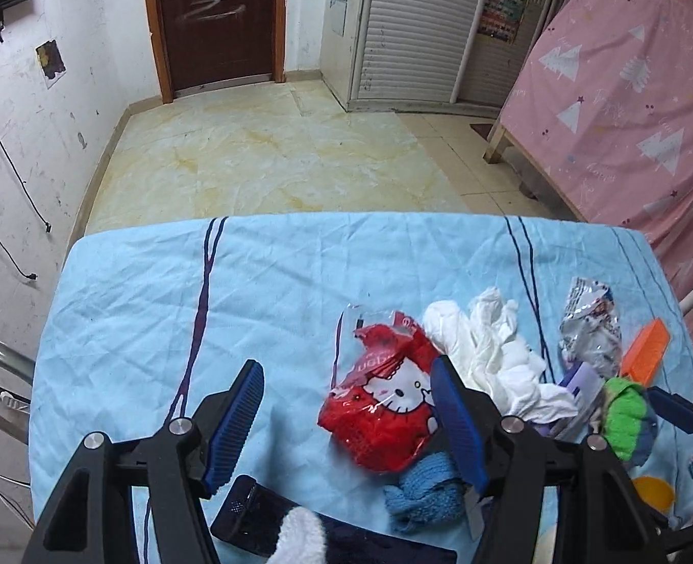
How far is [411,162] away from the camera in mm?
1481

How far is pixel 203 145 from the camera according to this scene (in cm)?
142.6

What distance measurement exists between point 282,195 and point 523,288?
1.199m

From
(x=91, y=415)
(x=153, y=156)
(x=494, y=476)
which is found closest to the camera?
(x=494, y=476)

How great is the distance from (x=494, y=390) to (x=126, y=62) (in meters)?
2.456

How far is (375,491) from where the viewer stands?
0.116 metres

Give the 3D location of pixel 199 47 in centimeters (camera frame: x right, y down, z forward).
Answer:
(-98.1, -157.7, 149.7)

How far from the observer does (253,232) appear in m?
0.182

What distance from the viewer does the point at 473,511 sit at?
3.84 inches

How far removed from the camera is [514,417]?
0.074 m

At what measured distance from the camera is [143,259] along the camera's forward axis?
0.533ft

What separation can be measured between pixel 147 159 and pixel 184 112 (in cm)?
51.3

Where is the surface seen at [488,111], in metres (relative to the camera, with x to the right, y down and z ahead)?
(1.051, -1.270, 1.911)

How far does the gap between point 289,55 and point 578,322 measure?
7.761ft

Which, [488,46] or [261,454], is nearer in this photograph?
[261,454]

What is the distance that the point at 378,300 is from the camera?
0.168 meters

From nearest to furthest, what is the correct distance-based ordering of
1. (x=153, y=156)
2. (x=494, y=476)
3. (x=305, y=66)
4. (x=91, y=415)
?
(x=494, y=476) < (x=91, y=415) < (x=153, y=156) < (x=305, y=66)

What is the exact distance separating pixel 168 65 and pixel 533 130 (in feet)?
7.432

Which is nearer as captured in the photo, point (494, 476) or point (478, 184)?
point (494, 476)

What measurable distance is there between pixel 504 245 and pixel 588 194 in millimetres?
1306

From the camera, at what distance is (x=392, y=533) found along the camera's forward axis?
0.105 metres

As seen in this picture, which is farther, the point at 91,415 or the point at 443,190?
the point at 443,190

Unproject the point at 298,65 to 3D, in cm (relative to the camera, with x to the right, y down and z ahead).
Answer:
(-34.8, -157.3, 187.2)
